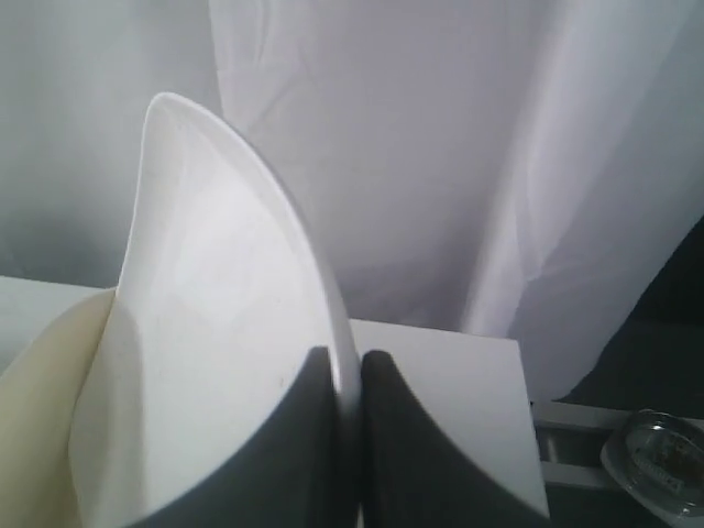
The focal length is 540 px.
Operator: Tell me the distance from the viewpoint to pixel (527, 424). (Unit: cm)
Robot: 43.7
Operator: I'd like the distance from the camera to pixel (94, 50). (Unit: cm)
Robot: 39.6
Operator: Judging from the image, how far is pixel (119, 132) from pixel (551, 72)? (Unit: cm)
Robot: 34.3
